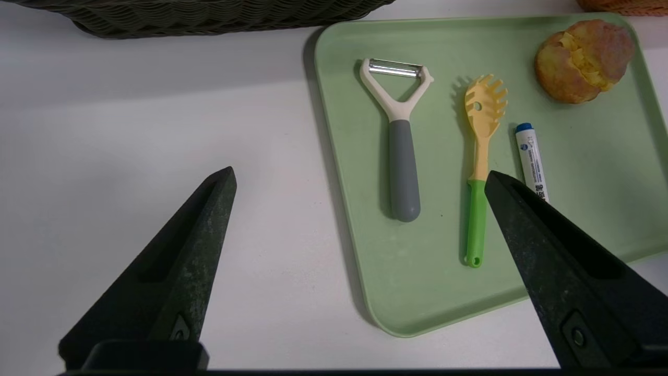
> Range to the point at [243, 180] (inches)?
10.4 inches
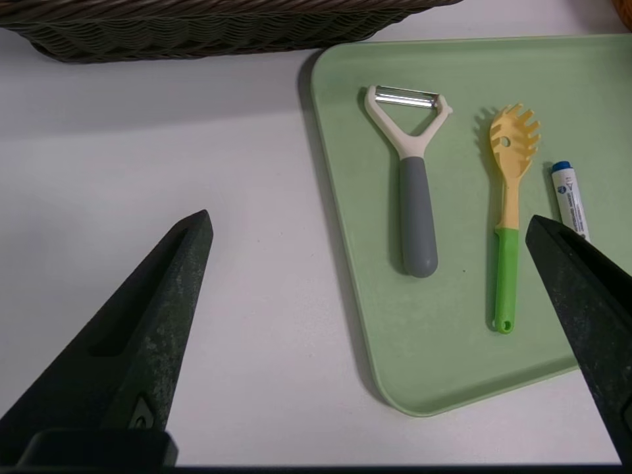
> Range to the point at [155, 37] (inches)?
10.1 inches
